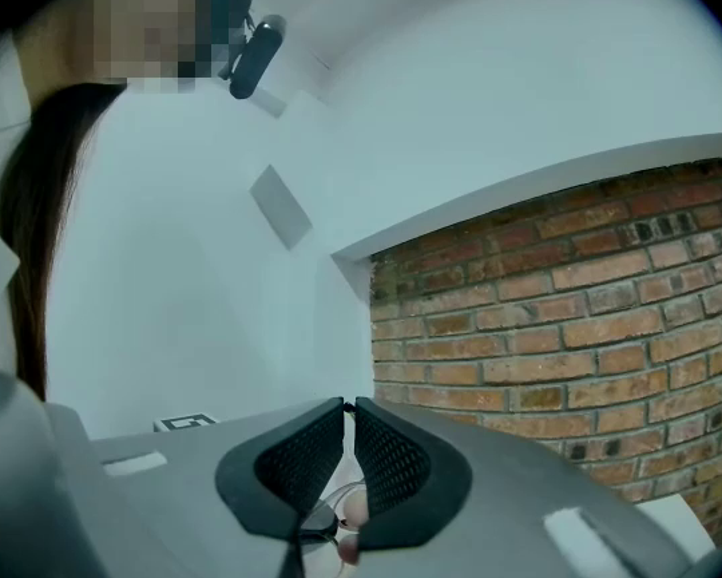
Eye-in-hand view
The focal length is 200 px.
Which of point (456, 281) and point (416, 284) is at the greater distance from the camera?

point (416, 284)

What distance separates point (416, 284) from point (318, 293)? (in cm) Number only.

27.5

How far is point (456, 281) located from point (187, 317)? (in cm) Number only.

68.3

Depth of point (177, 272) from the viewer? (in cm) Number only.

40.3

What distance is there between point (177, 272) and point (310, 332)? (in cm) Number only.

38.6

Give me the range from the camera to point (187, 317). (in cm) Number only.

40.1

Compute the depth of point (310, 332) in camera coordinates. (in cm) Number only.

50.4

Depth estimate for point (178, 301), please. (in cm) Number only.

39.2

